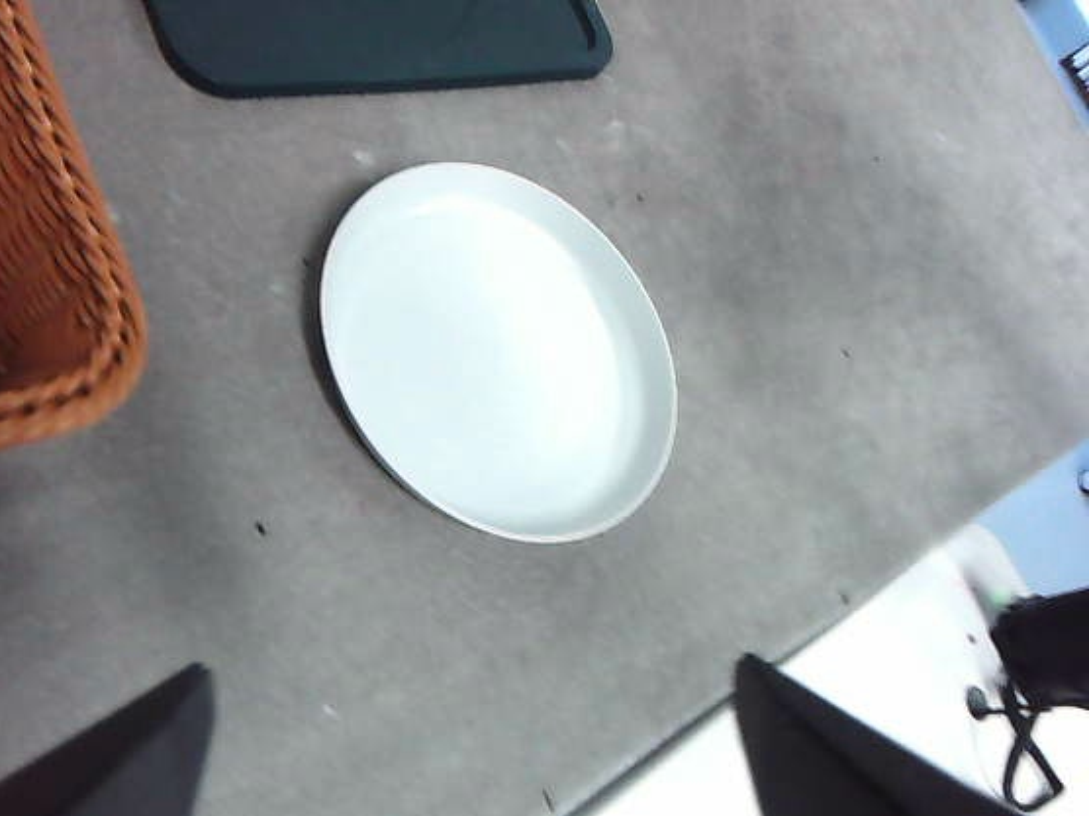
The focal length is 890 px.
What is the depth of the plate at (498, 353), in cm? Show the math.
Physical size ≈ 18.8 cm
Edges: (372, 188), (621, 519)
Apparent size = √((621 - 372)² + (519 - 188)²) = 414 px
Distance from the camera = focal length × physical size / apparent size = 890 × 18.8 / 414 = 40.4 cm
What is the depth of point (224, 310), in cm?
36.2
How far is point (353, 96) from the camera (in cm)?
43.2
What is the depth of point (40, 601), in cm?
29.6
